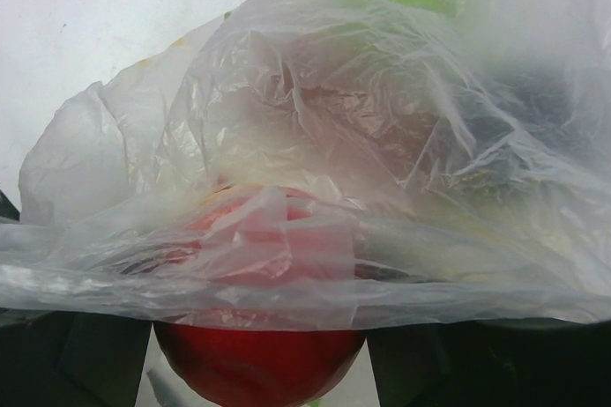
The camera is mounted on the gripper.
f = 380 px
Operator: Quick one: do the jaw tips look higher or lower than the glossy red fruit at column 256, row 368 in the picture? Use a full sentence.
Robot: The jaw tips are higher in the picture.
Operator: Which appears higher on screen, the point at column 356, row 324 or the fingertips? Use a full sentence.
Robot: In the picture, the fingertips appear higher than the point at column 356, row 324.
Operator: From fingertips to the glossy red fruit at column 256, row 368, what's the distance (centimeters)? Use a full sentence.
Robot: The Euclidean distance from the gripper fingertips to the glossy red fruit at column 256, row 368 is 6.0 cm.
